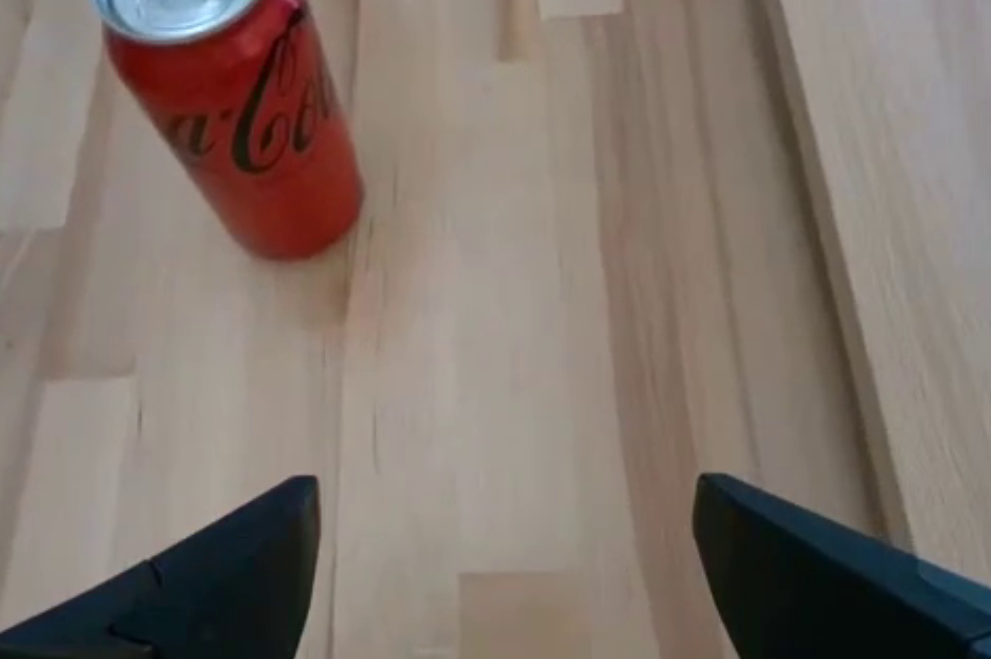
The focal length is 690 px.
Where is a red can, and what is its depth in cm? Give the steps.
Location: (237, 115)
Edges: (164, 139), (332, 87)
Apparent size = √((332 − 164)² + (139 − 87)²) = 176 px
Physical size ≈ 6.0 cm
Distance from the camera = focal length × physical size / apparent size = 690 × 6.0 / 176 = 23.5 cm
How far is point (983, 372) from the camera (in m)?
0.22
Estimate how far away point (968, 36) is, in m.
0.26
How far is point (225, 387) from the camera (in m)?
0.29
